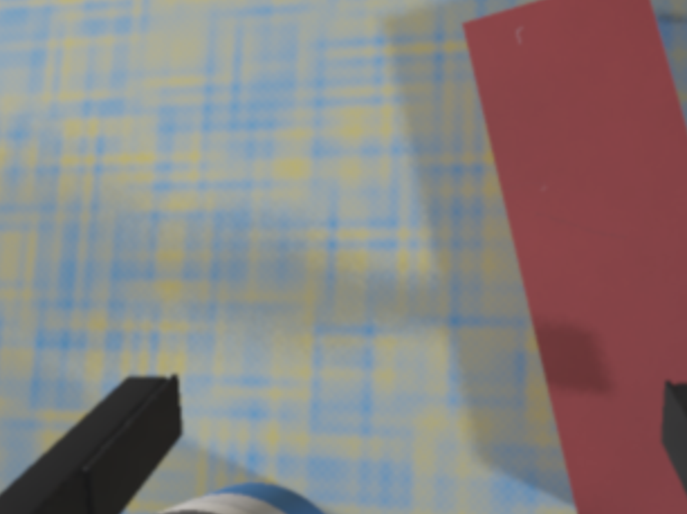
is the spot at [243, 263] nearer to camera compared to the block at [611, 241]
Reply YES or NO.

NO

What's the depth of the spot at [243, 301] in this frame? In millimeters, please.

209

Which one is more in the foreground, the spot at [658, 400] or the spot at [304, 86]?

spot at [658, 400]

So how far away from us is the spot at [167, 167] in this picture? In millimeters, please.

221

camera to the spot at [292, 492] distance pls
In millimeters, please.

197

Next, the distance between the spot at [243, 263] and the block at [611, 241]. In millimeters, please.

100

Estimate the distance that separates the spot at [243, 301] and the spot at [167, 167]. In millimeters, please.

46

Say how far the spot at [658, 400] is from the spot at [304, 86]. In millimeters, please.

123

